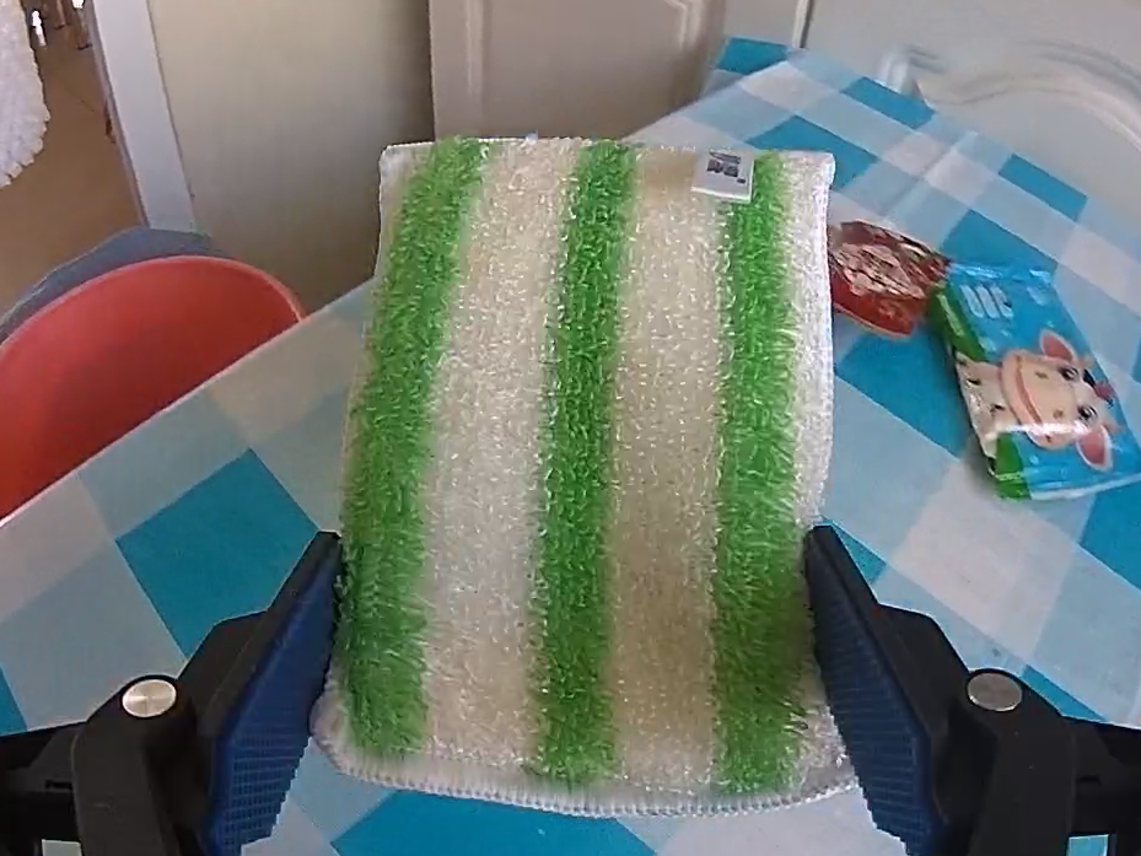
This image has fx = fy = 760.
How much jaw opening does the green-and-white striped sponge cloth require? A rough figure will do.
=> 8 cm
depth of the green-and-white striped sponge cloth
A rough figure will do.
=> 12 cm
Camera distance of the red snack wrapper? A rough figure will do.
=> 27 cm
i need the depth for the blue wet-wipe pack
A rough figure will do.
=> 24 cm
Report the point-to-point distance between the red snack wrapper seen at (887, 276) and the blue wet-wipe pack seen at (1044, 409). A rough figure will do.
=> 8 cm
